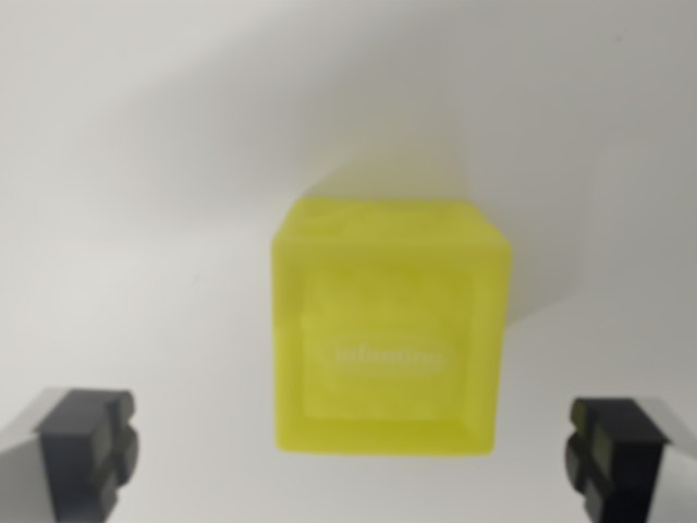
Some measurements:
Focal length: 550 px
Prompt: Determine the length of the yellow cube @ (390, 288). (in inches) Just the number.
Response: 2.9

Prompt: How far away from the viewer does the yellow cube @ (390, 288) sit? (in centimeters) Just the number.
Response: 12.2

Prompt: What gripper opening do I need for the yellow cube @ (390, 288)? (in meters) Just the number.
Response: 0.052

